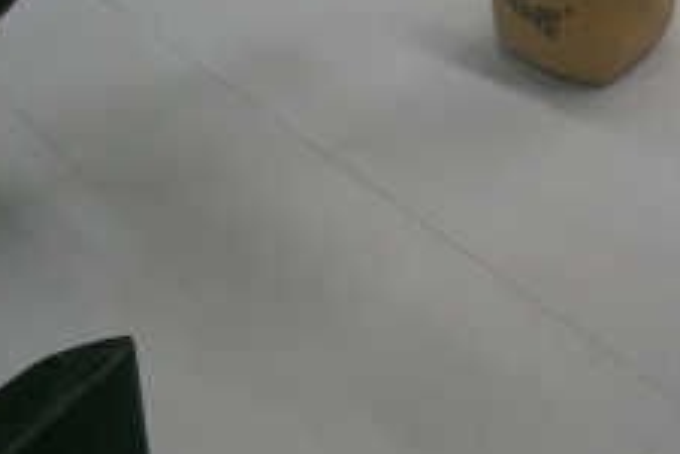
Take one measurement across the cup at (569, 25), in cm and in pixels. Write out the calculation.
True span ≈ 7.8 cm
Edge pixels: (497, 25), (669, 25)
Span in pixels = 669 - 497 = 172 px
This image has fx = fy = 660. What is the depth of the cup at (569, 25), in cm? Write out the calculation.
Distance = focal length * true span / span in pixels = 660 * 7.8 / 172 = 29.9 cm
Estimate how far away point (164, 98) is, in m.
0.372
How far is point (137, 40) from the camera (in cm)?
41.1
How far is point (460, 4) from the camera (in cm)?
36.6
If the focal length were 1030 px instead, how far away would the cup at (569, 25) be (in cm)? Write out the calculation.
Distance = focal length * true span / span in pixels = 1030 * 7.8 / 172 = 46.7 cm
